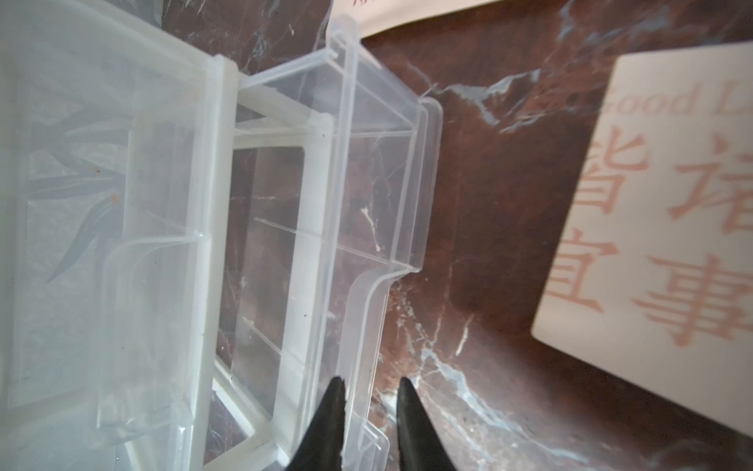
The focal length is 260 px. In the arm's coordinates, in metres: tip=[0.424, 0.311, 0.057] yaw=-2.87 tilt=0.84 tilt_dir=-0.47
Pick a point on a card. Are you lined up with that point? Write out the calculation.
Card: pixel (652, 224)
Spot straight below the gripper: (428, 352)
Gap right in the image ≈ 0.079 m
Gap up in the image ≈ 0.055 m
Image right, in the arm's axes = (cos(yaw), sin(yaw)) = (cos(-2.87), sin(-2.87)) = (-0.963, -0.268)
Image up, in the arm's axes = (-sin(yaw), cos(yaw)) = (0.268, -0.963)
Move = gap right × image right + gap up × image up = 0.079 × (-0.963, -0.268) + 0.055 × (0.268, -0.963) = (-0.061, -0.074) m
Goal = tip + move = (0.424, 0.311) + (-0.061, -0.074) = (0.363, 0.237) m
Length of the move = √((-0.061)² + (-0.074)²) = 0.096 m
Lined up (within 0.02 m)? 0.096 ≥ 0.02, so no
